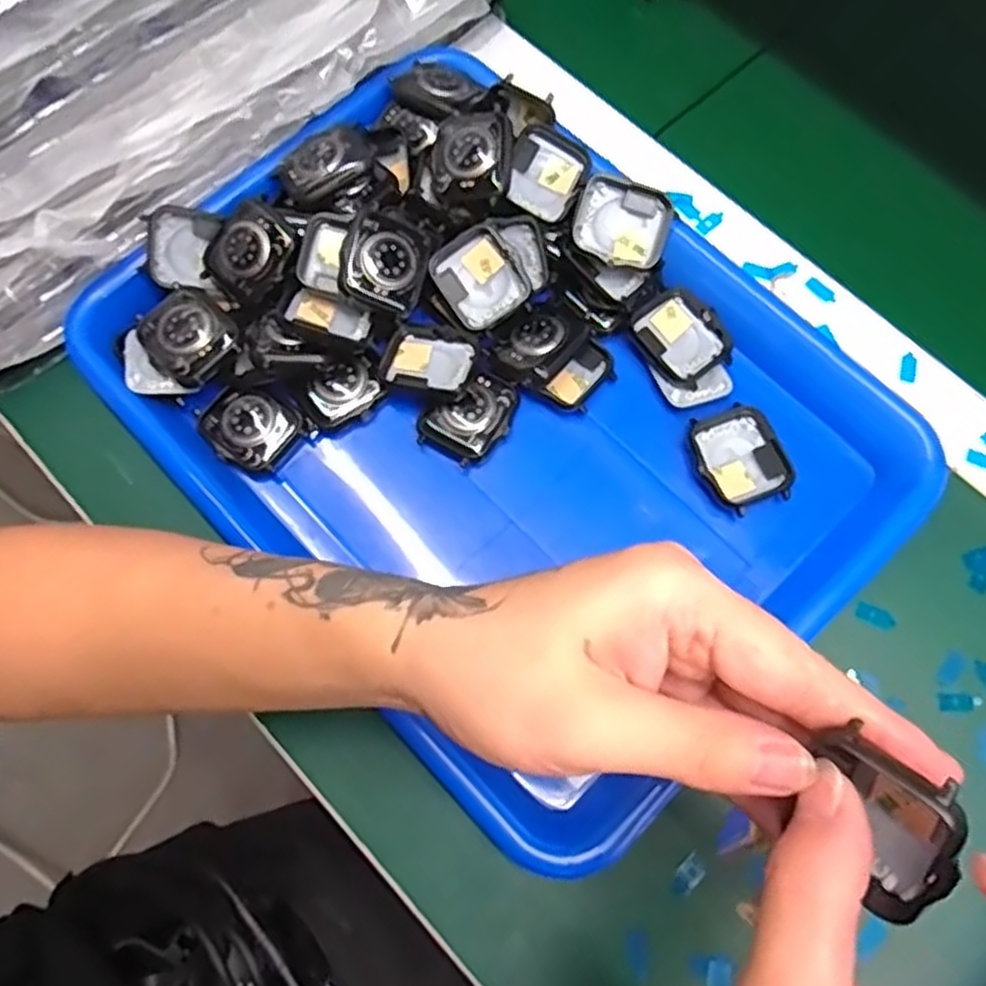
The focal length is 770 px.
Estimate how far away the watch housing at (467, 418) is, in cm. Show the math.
Edge pixels: (503, 382), (439, 450)
Real span ≈ 4.2 cm
Span in the image = sqrt((503 - 439)^2 + (450 - 382)^2) = 93 px
Depth = focal length * real span / span in the image = 770 * 4.2 / 93 = 34.8 cm
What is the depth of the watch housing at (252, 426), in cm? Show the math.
Edge pixels: (217, 398), (283, 458)
Real span ≈ 4.1 cm
Span in the image = sqrt((283 - 217)^2 + (458 - 398)^2) = 89 px
Depth = focal length * real span / span in the image = 770 * 4.1 / 89 = 35.5 cm
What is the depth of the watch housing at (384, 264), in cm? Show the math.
Edge pixels: (400, 218), (370, 307)
Real span ≈ 4.2 cm
Span in the image = sqrt((400 - 370)^2 + (307 - 218)^2) = 94 px
Depth = focal length * real span / span in the image = 770 * 4.2 / 94 = 34.4 cm
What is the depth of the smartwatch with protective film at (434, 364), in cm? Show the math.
Edge pixels: (381, 360), (476, 360)
Real span ≈ 4.4 cm
Span in the image = 476 - 381 = 95 px
Depth = focal length * real span / span in the image = 770 * 4.4 / 95 = 35.7 cm
